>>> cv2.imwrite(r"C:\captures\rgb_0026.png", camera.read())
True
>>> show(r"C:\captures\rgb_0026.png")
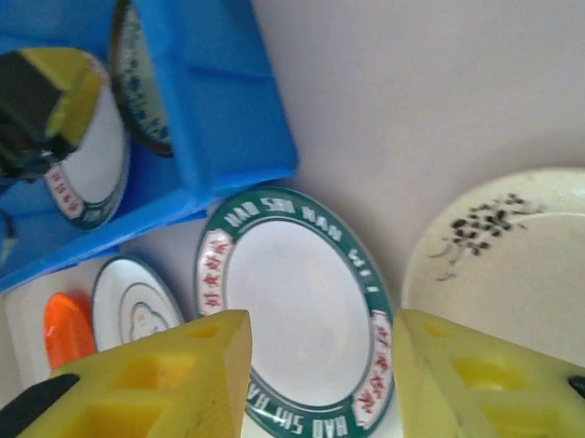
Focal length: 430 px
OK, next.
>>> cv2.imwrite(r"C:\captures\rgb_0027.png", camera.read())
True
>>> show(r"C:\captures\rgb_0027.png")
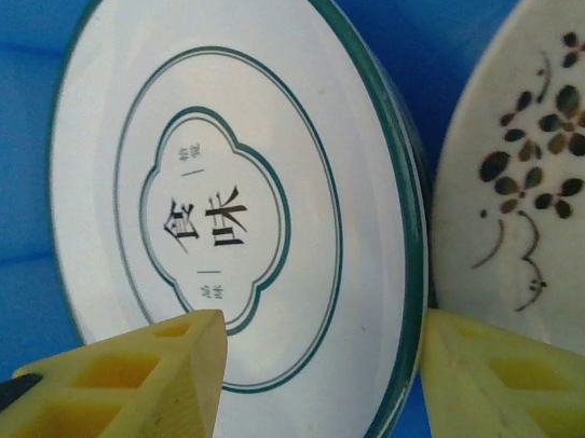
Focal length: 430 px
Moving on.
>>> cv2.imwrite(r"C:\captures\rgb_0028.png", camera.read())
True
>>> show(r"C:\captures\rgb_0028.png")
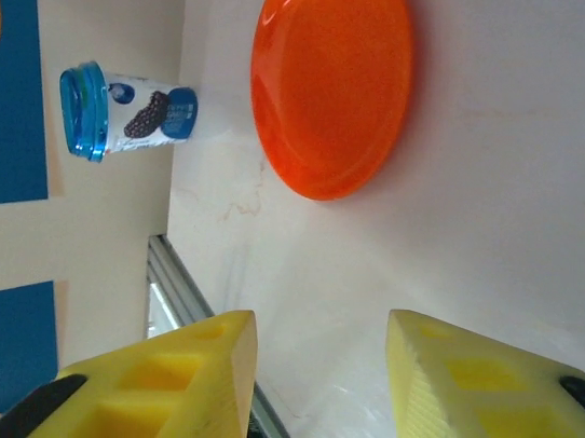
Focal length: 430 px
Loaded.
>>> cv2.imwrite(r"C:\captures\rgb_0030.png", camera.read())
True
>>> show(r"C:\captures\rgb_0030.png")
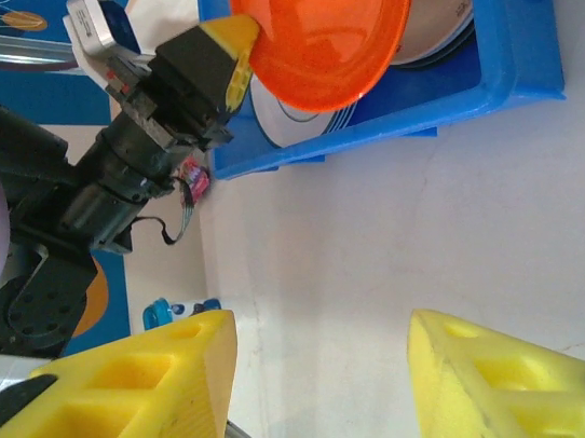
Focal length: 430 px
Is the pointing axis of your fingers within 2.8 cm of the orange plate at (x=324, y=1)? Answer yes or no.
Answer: No.
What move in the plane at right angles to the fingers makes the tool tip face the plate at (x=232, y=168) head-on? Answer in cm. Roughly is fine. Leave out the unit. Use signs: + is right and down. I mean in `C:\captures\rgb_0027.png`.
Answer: (-3, -1)
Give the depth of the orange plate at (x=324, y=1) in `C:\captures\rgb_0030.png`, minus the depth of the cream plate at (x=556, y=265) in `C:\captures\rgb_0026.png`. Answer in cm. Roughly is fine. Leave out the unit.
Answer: 6
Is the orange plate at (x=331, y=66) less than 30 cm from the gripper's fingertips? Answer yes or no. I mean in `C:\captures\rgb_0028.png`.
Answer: Yes.
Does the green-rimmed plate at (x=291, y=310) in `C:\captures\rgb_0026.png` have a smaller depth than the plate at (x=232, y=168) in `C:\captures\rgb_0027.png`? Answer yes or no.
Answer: No.
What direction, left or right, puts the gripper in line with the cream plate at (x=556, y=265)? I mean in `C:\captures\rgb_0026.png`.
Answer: right
